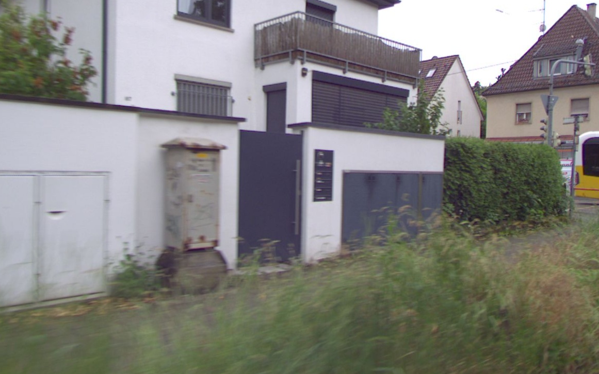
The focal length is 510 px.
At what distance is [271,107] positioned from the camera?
45.9 feet

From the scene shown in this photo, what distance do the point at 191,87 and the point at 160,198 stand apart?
765cm

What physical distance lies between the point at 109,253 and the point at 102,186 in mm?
656

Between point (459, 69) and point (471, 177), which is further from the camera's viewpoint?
point (459, 69)

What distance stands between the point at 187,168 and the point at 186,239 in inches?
28.2

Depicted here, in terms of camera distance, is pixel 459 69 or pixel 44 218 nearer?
pixel 44 218

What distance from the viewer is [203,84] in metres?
13.1

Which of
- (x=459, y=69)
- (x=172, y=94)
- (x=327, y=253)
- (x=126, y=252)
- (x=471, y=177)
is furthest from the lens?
(x=459, y=69)

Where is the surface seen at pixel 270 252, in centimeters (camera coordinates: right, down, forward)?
(-40, 84, 686)

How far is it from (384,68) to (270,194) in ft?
32.1

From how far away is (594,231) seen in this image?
21.6ft

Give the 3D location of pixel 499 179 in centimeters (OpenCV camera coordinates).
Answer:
(428, -15, 1116)

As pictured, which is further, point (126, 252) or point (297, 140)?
point (297, 140)

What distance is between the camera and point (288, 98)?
1334cm

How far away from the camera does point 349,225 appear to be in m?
7.83

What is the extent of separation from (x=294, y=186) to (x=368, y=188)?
1.51 m

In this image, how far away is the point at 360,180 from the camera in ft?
26.0

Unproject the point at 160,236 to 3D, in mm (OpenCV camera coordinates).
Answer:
(-1574, 534, 5735)

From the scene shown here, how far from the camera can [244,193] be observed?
6.49 metres

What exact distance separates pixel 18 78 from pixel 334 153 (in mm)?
4220

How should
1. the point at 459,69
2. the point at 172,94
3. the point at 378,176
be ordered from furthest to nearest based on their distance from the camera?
1. the point at 459,69
2. the point at 172,94
3. the point at 378,176

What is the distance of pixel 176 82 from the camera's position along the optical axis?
1251cm

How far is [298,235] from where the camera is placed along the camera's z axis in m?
7.19
